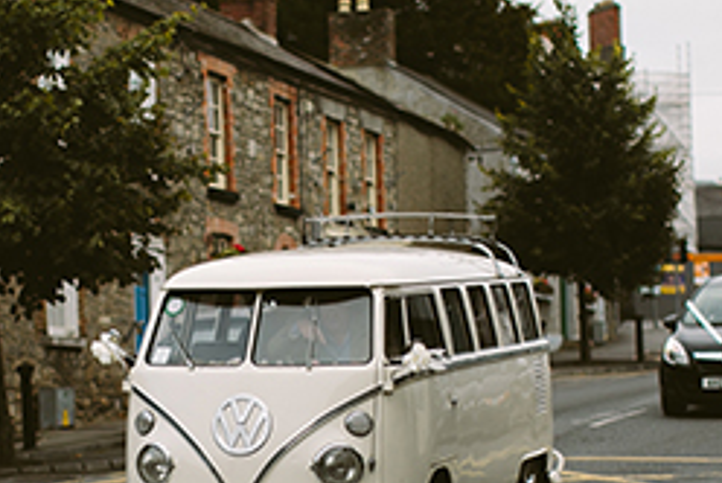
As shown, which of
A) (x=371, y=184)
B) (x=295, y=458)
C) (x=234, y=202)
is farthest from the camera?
(x=371, y=184)

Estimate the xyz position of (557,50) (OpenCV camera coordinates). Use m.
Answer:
(4.89, -4.76, 43.93)

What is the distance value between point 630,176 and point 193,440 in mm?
33252

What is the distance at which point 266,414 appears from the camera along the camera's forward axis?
10370mm

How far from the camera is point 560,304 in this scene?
2236 inches

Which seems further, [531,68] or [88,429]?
[531,68]

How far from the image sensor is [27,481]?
1843 cm

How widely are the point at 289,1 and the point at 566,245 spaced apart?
1695 cm

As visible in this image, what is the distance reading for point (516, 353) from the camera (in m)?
12.9

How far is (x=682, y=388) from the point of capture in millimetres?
21683

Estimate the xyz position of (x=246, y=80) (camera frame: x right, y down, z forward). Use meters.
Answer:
(-2.37, -3.31, 35.32)

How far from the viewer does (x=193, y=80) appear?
32.6 metres

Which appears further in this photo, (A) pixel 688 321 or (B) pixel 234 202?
(B) pixel 234 202

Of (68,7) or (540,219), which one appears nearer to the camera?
(68,7)

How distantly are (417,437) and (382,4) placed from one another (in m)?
47.6

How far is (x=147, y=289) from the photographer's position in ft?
102

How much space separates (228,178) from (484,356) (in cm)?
2212

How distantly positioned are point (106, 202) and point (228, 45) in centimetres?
1486

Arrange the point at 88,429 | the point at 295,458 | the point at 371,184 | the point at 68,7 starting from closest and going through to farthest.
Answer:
the point at 295,458 → the point at 68,7 → the point at 88,429 → the point at 371,184

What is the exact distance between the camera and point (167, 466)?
34.4ft

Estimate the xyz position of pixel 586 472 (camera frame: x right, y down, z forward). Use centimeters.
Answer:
(220, 226, 1684)

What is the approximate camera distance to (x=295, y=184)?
37456 millimetres

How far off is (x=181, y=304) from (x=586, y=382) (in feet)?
75.8
